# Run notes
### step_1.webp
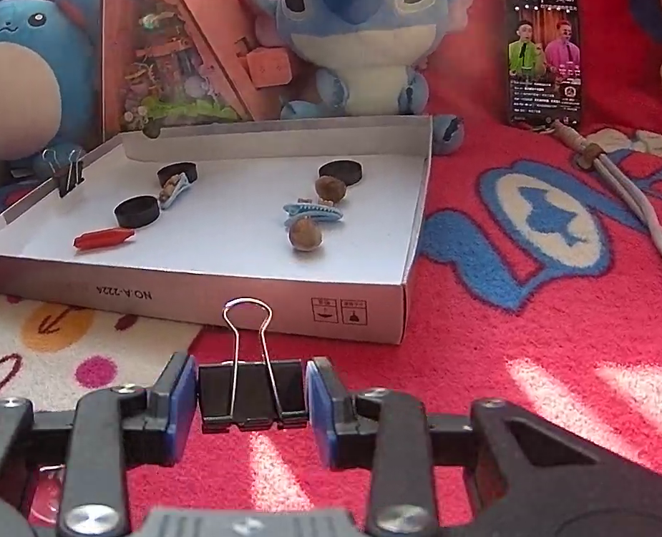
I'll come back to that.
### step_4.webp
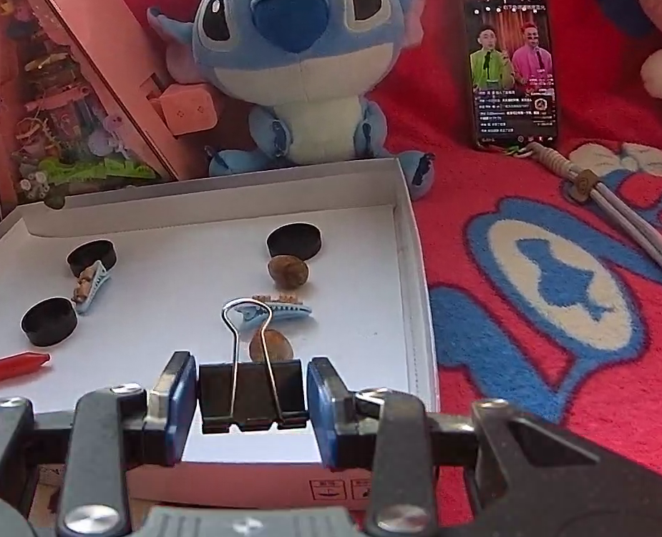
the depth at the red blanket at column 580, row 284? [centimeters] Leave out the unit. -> 26.8
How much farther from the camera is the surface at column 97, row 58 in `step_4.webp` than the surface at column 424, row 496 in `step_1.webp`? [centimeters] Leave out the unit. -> 25.5
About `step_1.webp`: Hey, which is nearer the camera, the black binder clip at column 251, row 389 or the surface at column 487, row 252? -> black binder clip at column 251, row 389
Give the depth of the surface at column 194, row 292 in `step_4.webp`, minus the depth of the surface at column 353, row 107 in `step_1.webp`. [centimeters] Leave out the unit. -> -12.5
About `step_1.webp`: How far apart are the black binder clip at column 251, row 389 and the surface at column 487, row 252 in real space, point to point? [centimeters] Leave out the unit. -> 21.1
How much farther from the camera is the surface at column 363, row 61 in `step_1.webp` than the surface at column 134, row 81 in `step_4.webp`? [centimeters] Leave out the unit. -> 5.8
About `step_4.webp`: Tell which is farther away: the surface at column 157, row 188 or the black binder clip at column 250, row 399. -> surface at column 157, row 188
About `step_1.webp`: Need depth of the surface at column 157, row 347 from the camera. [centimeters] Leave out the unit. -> 26.7
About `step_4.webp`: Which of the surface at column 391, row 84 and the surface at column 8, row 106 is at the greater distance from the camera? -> surface at column 391, row 84
